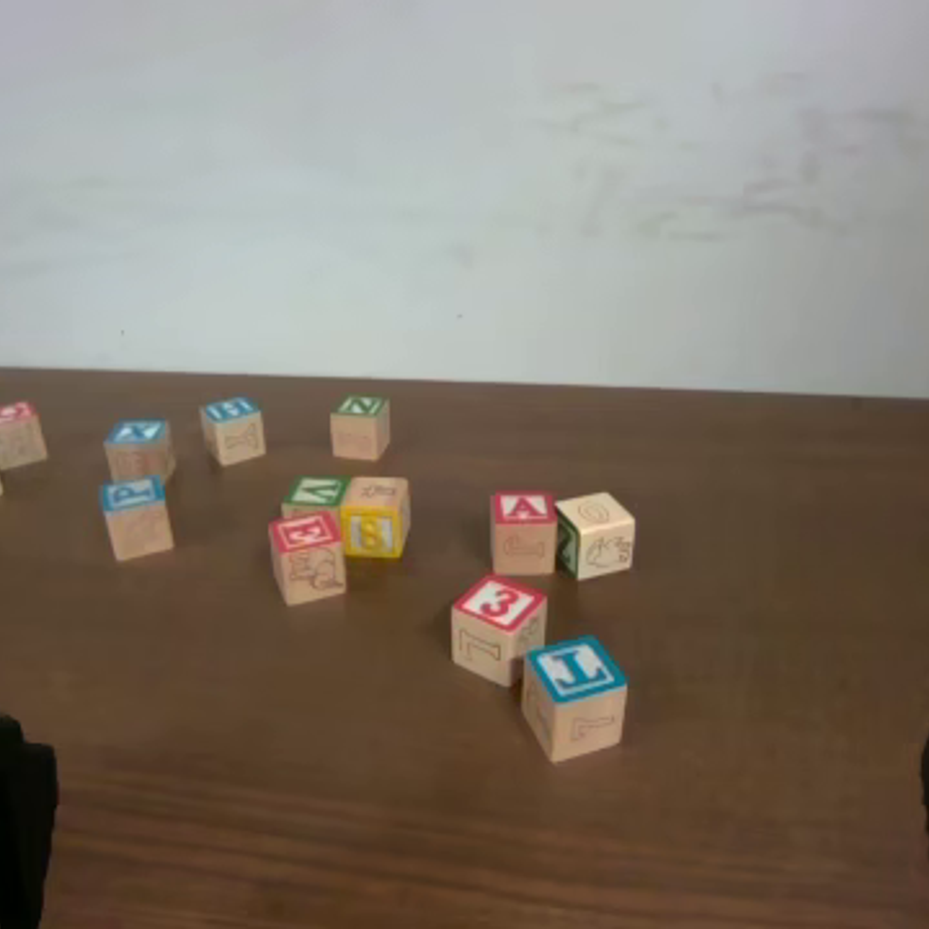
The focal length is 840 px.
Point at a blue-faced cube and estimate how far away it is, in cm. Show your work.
Location: (571, 672)
Endpoints: (559, 643), (590, 752)
Size in the image = √((590 - 559)² + (752 - 643)²) = 113 px
Real size ≈ 4.2 cm
Distance from the camera = focal length × real size / size in the image = 840 × 4.2 / 113 = 31.2 cm
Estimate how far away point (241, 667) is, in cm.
36.5
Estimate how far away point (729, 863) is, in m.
0.278
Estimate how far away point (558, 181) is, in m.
0.561
